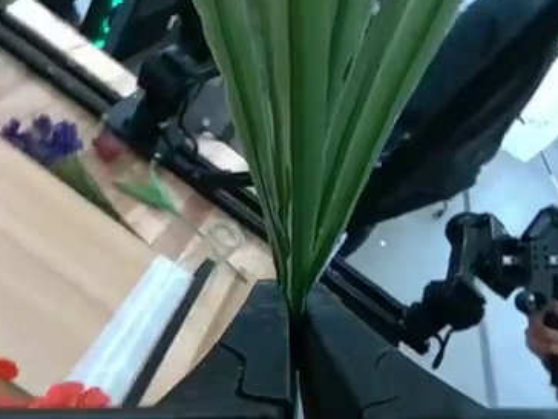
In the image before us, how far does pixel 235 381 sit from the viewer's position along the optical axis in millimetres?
62

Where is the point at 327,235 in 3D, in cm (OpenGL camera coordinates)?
(0.9, -0.5, -9.9)

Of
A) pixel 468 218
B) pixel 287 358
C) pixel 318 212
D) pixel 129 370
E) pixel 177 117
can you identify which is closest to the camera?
pixel 287 358

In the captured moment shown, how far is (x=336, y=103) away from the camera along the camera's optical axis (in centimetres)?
9.3

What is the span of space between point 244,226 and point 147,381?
474 millimetres

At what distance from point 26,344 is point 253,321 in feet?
1.161

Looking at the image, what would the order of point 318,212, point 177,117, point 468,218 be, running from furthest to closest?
point 468,218
point 177,117
point 318,212

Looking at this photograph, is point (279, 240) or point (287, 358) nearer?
point (287, 358)

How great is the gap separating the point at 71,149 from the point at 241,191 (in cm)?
30.6

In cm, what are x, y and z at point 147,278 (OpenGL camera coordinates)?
(-13.0, -6.8, -48.1)

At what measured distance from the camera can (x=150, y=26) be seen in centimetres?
208.8

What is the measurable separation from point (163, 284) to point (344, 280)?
1.565 feet

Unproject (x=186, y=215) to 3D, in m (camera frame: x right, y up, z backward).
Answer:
(-0.152, -0.010, -0.800)

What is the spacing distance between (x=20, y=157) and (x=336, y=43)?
1.574 ft

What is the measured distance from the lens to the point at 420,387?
64 mm

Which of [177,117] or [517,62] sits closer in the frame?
[517,62]

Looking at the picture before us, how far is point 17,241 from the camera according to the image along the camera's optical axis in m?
0.422

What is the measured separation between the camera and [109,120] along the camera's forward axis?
31.94 inches

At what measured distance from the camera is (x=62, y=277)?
16.81 inches

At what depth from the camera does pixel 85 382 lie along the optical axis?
37.6 centimetres

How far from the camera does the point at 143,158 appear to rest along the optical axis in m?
0.827

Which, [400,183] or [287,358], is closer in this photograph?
[287,358]

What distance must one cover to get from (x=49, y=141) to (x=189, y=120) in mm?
261
